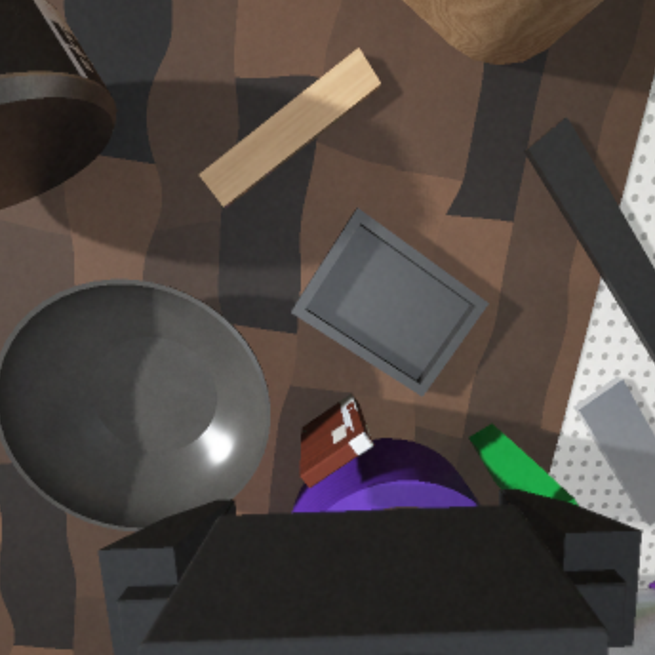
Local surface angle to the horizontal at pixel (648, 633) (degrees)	50
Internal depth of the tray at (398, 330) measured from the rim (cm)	0.8
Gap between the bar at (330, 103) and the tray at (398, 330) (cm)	3.4
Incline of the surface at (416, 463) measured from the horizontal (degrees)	90
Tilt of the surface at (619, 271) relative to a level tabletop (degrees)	1
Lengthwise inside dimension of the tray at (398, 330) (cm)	6.5
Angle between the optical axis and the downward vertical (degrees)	9
